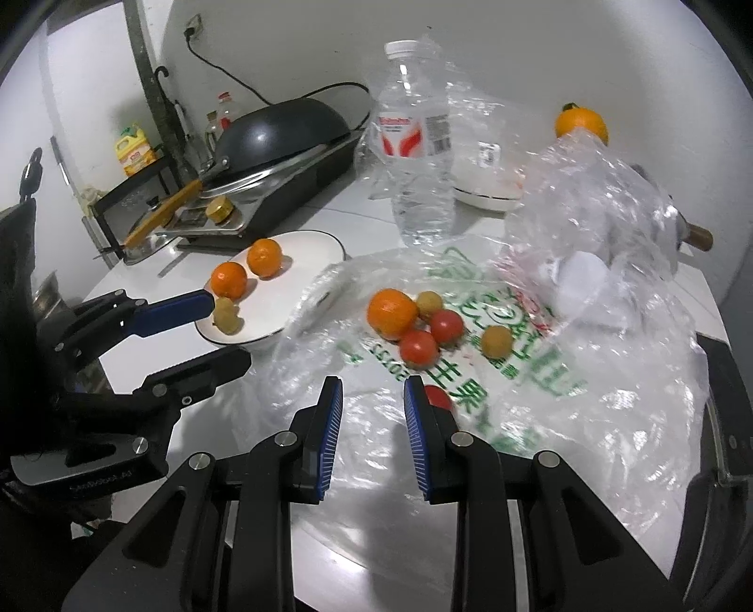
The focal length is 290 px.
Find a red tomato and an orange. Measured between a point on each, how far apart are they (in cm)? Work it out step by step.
Red tomato: pixel (419, 351), depth ≈ 20.2 cm
Orange: pixel (393, 313), depth ≈ 21.5 cm
Offset across the image ≈ 3.2 cm
Depth offset = 21.5 - 20.2 = 1.3 cm
Straight-line distance = sqrt(offset across the image^2 + depth offset^2) = sqrt(3.2^2 + 1.3^2) = 3.5 cm
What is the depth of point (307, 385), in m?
0.22
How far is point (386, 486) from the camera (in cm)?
15.6
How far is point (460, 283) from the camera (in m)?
0.25
